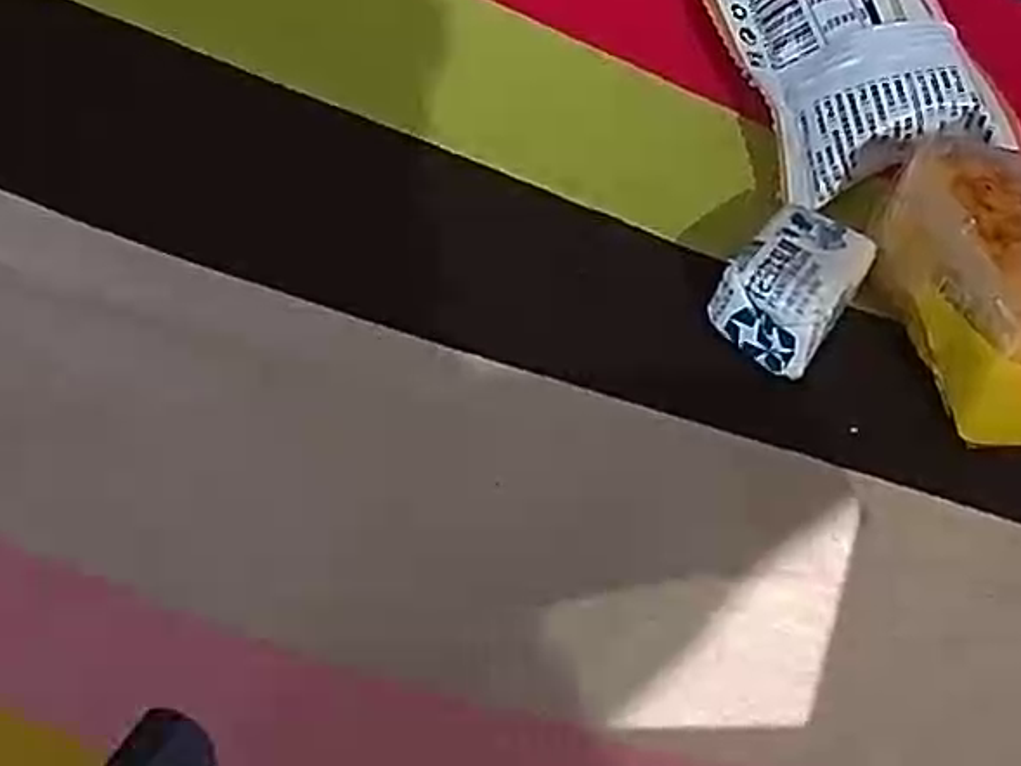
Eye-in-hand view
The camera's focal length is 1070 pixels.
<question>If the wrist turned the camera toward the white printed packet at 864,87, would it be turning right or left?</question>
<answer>Right.</answer>
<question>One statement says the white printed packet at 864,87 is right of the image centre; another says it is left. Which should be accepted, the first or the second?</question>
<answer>The first.</answer>
